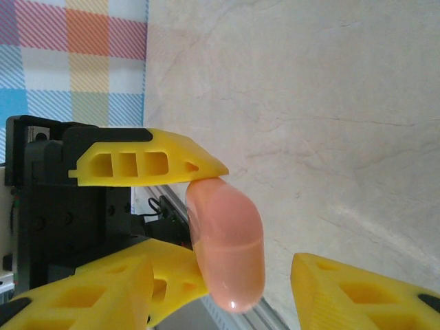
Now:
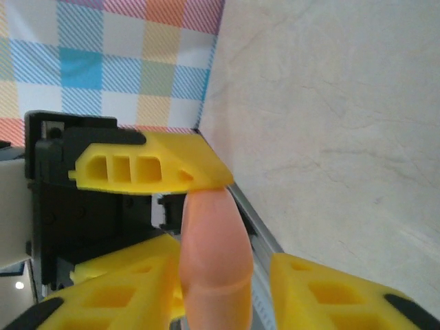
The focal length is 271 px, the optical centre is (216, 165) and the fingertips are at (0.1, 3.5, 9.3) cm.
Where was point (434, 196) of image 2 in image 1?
[337, 182]
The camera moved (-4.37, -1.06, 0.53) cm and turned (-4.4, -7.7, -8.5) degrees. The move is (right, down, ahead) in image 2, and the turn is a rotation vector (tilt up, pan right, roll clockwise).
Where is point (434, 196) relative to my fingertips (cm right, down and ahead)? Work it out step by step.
Match in image 1: (337, 182)
Lens distortion: small
With the camera's turn undone = (337, 182) rotated by (4.4, 7.7, 8.5) degrees = (380, 183)
Shift in x = 380 − 434 = -54 px
Pixels from centre = 380 − 216 = 164 px
Depth = (focal length × move right − pixels from centre × move ahead) / shift = (271 × (-4.37) − 164 × 0.53) / (-54) = (-1184.27 − 86.92) / (-54) = -1271.19 / (-54) = 23.5 cm
Right of the camera ≈ 19.1 cm
Down from the camera ≈ 2.7 cm
From the fingertips = (right, down, depth) − fingertips = (19.1, 2.7, 23.5) − (0.1, 3.5, 9.3) = (19.0, -0.8, 14.2) cm
Between the fingers? no
